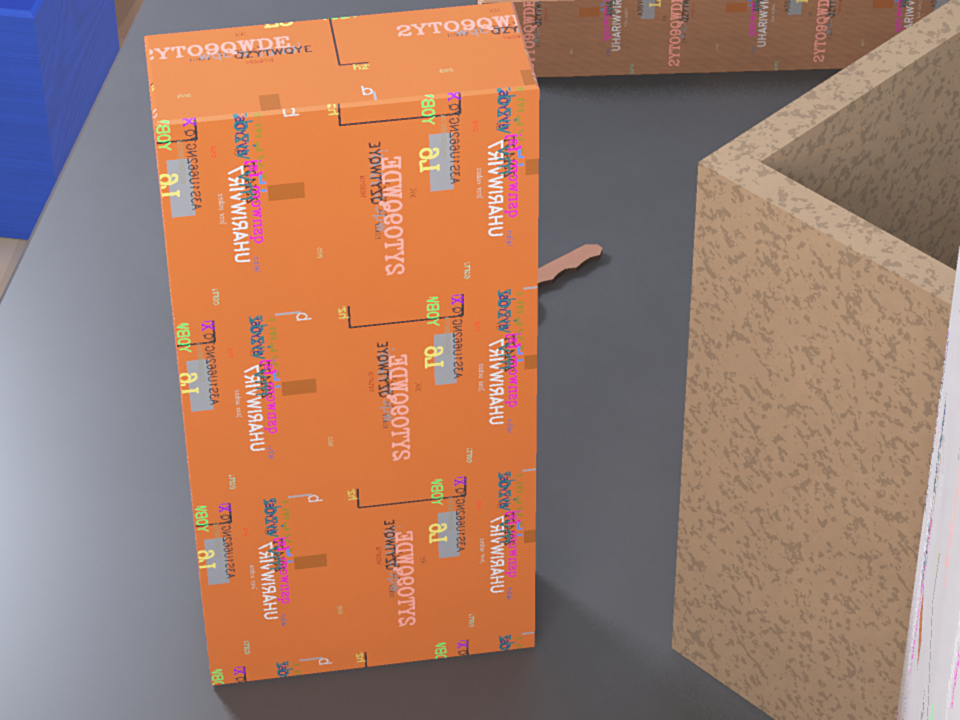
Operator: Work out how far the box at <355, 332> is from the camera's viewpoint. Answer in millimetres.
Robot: Approx. 704 mm.
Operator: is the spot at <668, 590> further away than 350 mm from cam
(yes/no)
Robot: Yes.
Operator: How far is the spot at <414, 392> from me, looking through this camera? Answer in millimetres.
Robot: Approx. 720 mm.
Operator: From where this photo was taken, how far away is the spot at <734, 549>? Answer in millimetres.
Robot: Approx. 745 mm.
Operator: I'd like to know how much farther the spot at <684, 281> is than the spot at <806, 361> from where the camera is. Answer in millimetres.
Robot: Approx. 228 mm.
